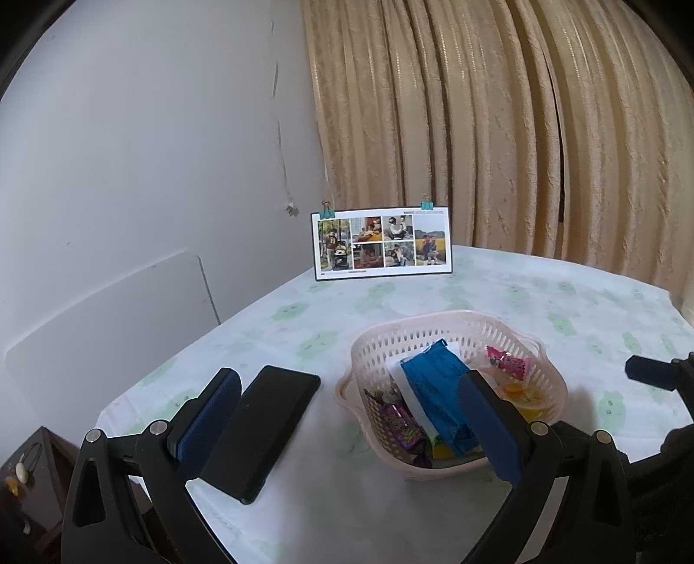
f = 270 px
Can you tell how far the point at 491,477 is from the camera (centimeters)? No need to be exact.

16cm.

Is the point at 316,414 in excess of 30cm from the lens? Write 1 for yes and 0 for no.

0

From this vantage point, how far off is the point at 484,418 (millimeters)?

79mm.

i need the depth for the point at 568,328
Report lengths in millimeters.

313mm.

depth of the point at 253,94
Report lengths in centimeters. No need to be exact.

79cm.

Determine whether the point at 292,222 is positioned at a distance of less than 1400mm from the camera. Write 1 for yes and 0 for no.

1

